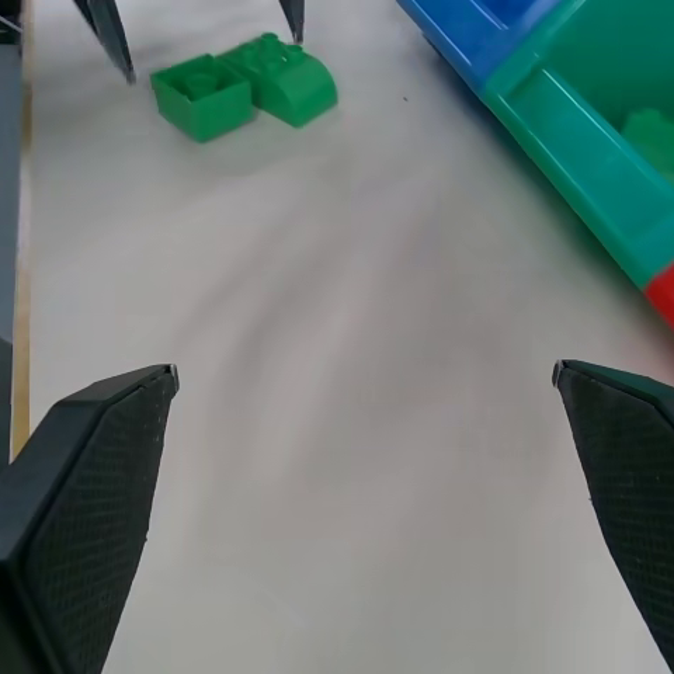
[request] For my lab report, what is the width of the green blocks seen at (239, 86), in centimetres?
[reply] 4.2 cm
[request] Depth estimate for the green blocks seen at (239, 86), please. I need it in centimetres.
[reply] 24.3 cm
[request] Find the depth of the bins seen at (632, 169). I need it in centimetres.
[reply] 18.9 cm
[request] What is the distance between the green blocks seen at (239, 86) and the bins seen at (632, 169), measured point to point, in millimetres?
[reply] 164 mm
